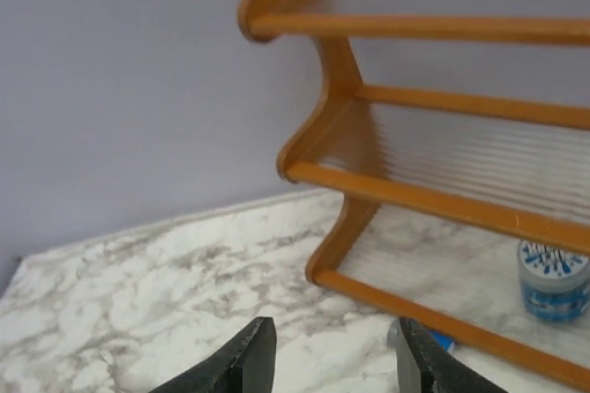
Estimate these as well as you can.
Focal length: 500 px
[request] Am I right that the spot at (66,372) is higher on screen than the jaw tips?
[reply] No.
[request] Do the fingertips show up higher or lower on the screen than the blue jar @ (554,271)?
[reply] Lower.
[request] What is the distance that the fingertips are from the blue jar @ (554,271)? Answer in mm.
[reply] Approximately 329 mm.
